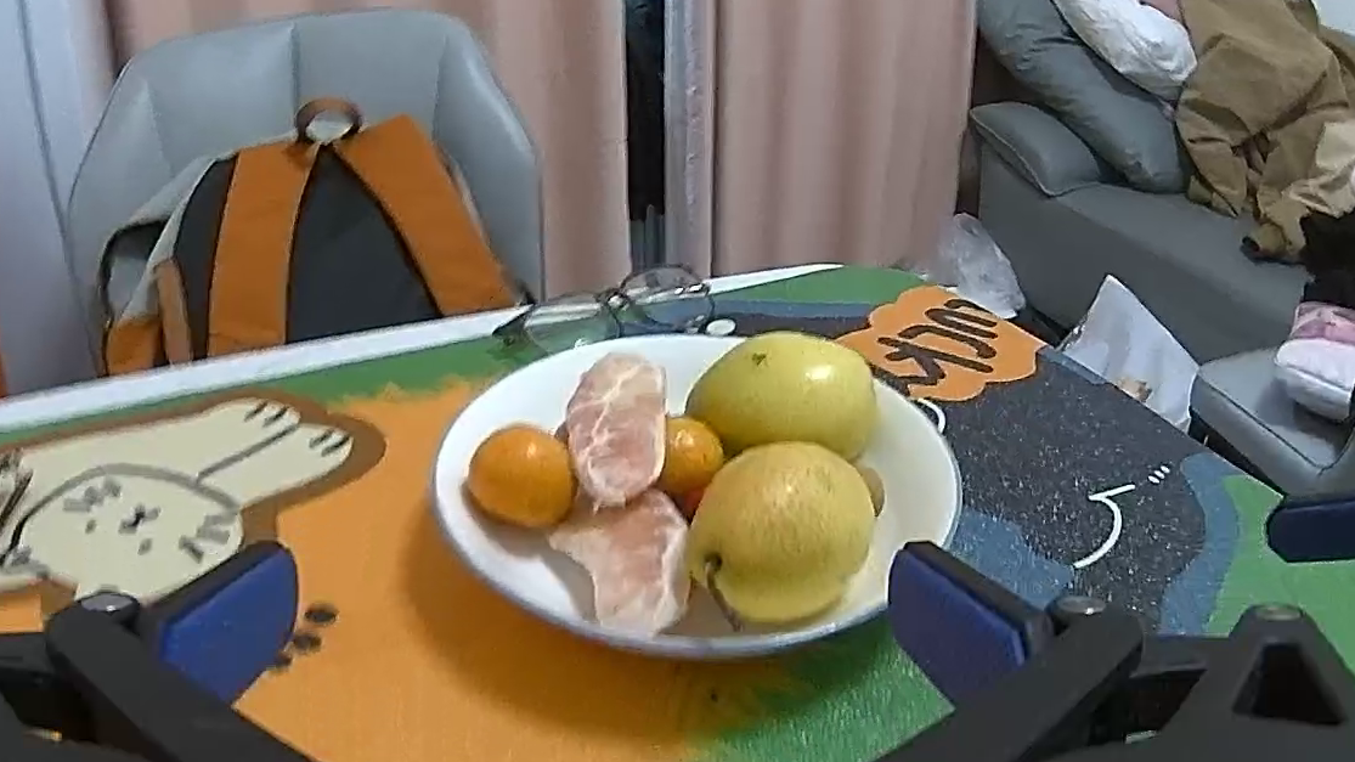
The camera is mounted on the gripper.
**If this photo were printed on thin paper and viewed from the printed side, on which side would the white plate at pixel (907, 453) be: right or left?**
right

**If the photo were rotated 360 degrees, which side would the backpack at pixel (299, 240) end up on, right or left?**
left

